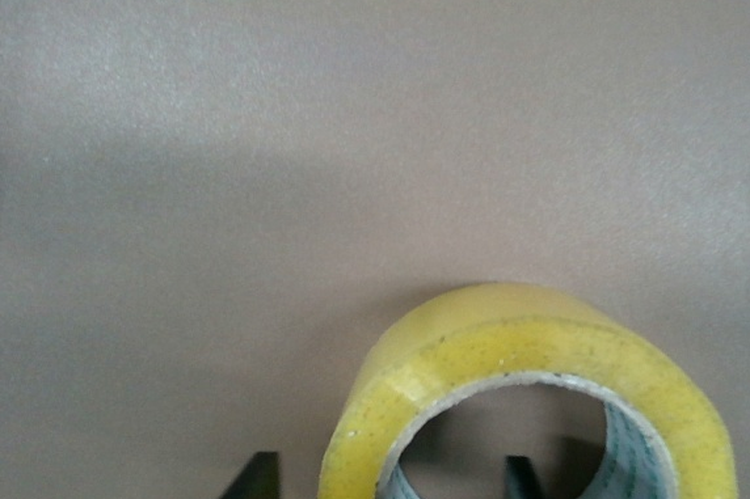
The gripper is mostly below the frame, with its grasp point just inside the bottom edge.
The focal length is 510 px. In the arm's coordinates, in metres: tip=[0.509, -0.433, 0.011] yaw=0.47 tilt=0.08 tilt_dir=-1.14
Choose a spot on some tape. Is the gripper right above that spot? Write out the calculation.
Tape: at (662, 482)
Going straight down, the gripper lands at: (391, 493)
Offset right in the picture ~ 0.071 m
Offset up in the picture ~ 0.021 m
Picture right, in the arm's axes = (cos(yaw), sin(yaw)) = (cos(0.47), sin(0.47)) = (0.892, 0.453)
Picture up, in the arm's axes = (-sin(yaw), cos(yaw)) = (-0.453, 0.892)
Move = offset right * picture right + offset up * picture up = 0.071 * (0.892, 0.453) + 0.021 * (-0.453, 0.892) = (0.054, 0.051) m
Goal = tip + move = (0.509, -0.433) + (0.054, 0.051) = (0.563, -0.382) m
Length of the move = sqrt(0.054**2 + 0.051**2) = 0.074 m
Lined up (within 0.02 m)? 0.074 >= 0.02, so no
